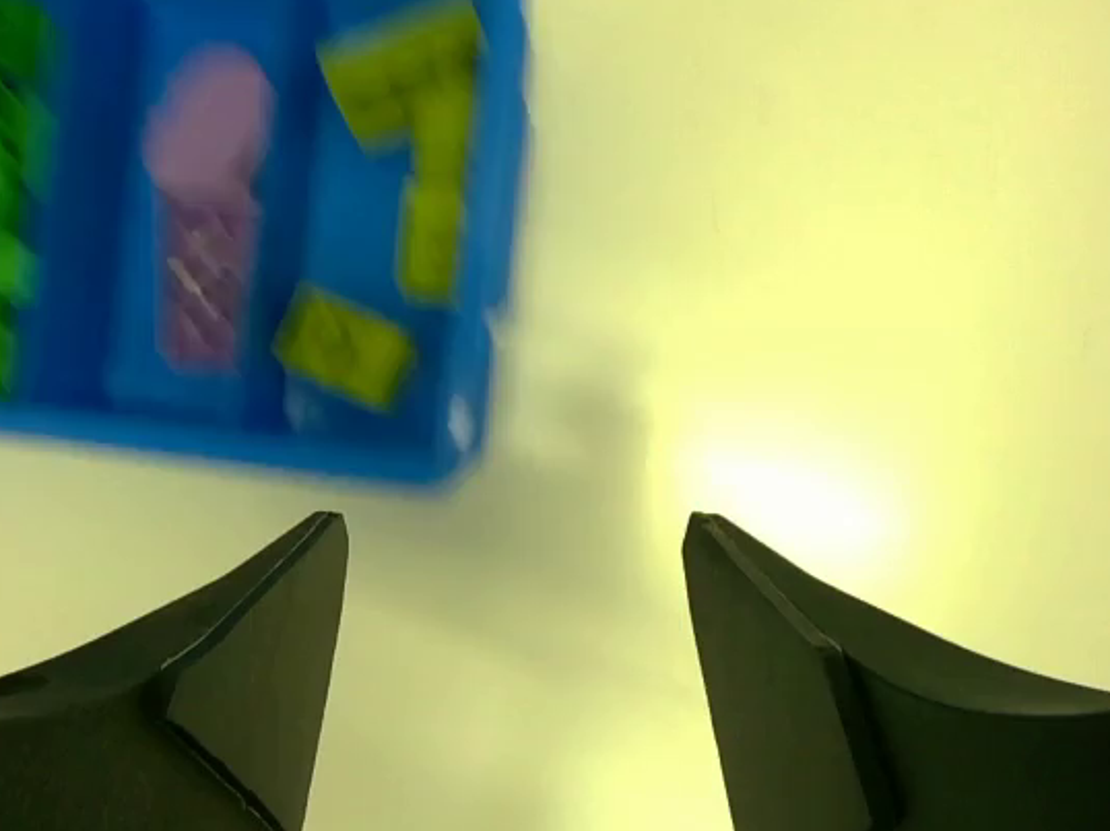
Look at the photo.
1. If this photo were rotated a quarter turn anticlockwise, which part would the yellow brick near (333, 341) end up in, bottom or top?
bottom
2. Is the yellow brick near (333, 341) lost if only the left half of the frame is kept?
no
